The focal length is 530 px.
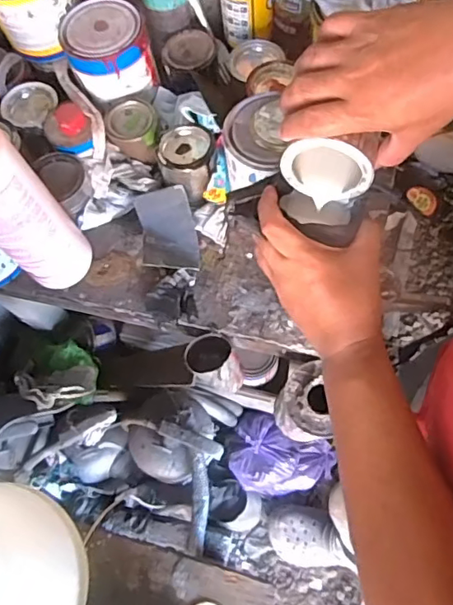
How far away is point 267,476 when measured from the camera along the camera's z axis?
3.790 feet

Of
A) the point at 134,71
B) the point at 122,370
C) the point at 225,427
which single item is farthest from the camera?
the point at 225,427

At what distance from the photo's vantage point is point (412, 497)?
1.173 feet

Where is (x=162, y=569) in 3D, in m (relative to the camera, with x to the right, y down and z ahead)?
(-0.052, 0.216, 0.441)

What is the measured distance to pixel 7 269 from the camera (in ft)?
2.108

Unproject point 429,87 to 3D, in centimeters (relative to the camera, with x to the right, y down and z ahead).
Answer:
(13.7, -14.5, 35.1)

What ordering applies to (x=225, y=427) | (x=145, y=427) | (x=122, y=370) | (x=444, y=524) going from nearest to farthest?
(x=444, y=524)
(x=145, y=427)
(x=122, y=370)
(x=225, y=427)

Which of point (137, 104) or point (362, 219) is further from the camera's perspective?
point (137, 104)

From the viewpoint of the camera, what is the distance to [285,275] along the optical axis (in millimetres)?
449

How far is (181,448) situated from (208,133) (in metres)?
0.543

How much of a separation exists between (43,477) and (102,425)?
16.8cm

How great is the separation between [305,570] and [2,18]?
1259 mm

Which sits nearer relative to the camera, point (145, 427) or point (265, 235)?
point (265, 235)

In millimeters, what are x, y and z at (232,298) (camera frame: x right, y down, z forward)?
(8, -6, 633)

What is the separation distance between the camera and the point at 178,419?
3.002 feet

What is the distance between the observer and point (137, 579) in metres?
0.446

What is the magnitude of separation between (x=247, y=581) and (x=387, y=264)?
1255 millimetres

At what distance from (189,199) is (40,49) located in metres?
0.276

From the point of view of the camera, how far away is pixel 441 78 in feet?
1.135

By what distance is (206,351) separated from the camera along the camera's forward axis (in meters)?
0.730

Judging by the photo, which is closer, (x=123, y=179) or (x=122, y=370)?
(x=123, y=179)

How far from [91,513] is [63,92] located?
0.731 metres

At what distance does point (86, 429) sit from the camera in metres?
0.944
